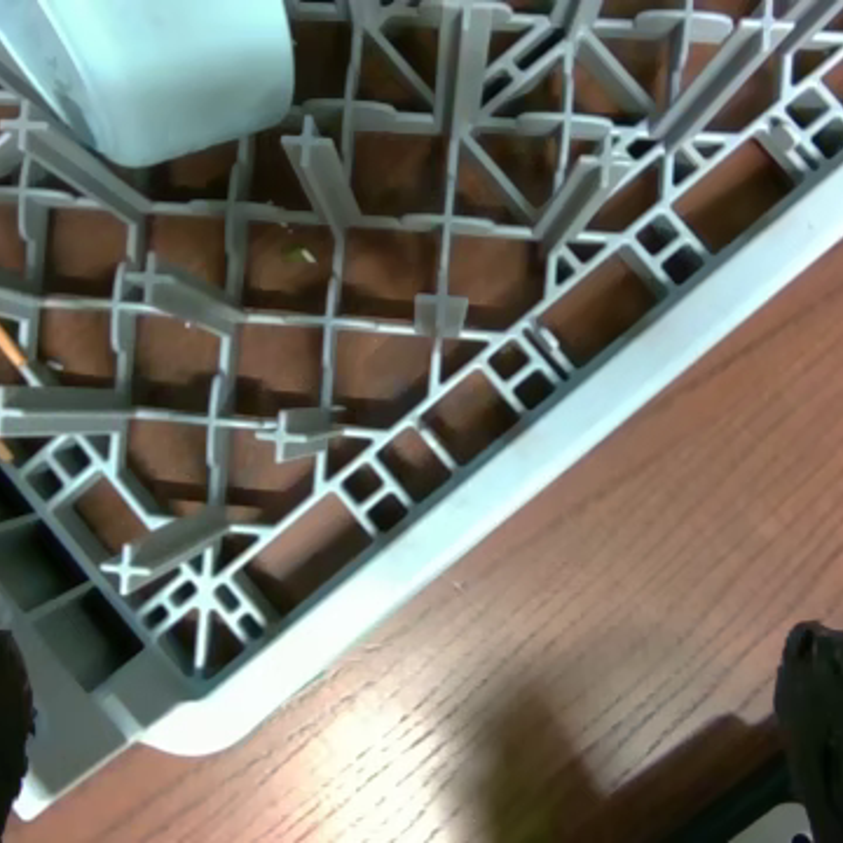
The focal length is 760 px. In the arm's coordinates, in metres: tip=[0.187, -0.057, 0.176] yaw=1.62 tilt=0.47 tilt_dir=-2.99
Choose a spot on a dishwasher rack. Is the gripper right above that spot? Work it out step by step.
Dishwasher rack: pixel (417, 469)
Spot straight below the gripper: (414, 539)
Gap right in the picture ≈ 0.000 m
Gap up in the picture ≈ 0.023 m
Picture right, in the arm's axes = (cos(yaw), sin(yaw)) = (cos(1.62), sin(1.62)) = (-0.049, 0.999)
Picture up, in the arm's axes = (-sin(yaw), cos(yaw)) = (-0.999, -0.049)
Move = gap right × picture right + gap up × picture up = 0.000 × (-0.049, 0.999) + 0.023 × (-0.999, -0.049) = (-0.023, -0.001) m
Target = tip + move = (0.187, -0.057) + (-0.023, -0.001) = (0.164, -0.058) m
Distance to move = √((-0.023)² + (-0.001)²) = 0.023 m
Lined up (within 0.02 m)? 0.023 ≥ 0.02, so no
